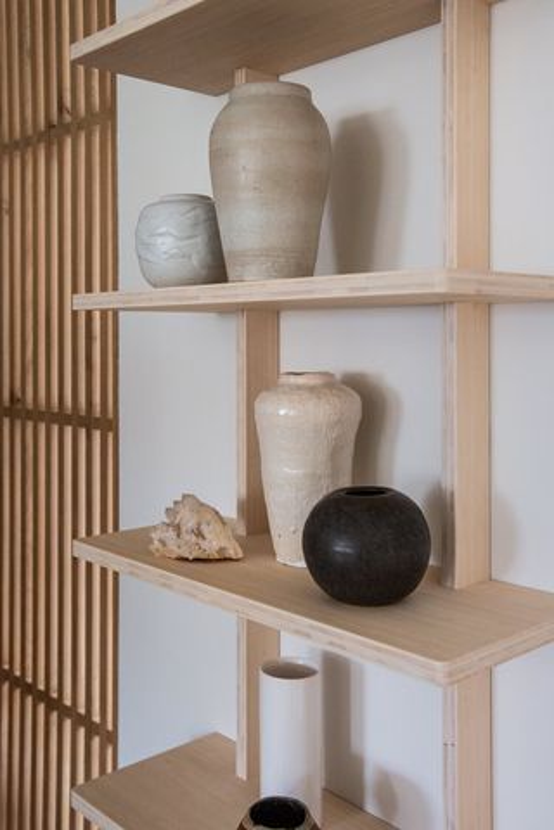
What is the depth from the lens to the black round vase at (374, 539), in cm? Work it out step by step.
Edges: (301, 547), (431, 547)
Physical size across the view: about 13.0 cm
Size in the image = 431 - 301 = 130 px
Focal length: about 890 px
Depth = focal length * physical size / size in the image = 890 * 13.0 / 130 = 89.0 cm
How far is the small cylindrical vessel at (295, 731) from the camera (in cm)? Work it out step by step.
Edges: (315, 667), (315, 821)
Physical size across the view: about 19.4 cm
Size in the image = 821 - 667 = 154 px
Depth = focal length * physical size / size in the image = 890 * 19.4 / 154 = 112.1 cm
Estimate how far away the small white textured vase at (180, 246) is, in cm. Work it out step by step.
Edges: (180, 194), (180, 286)
Physical size across the view: about 11.8 cm
Size in the image = 286 - 194 = 92 px
Depth = focal length * physical size / size in the image = 890 * 11.8 / 92 = 114.2 cm
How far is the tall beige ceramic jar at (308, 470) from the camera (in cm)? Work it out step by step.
Edges: (302, 371), (302, 567)
Physical size across the view: about 23.0 cm
Size in the image = 567 - 371 = 196 px
Depth = focal length * physical size / size in the image = 890 * 23.0 / 196 = 104.4 cm
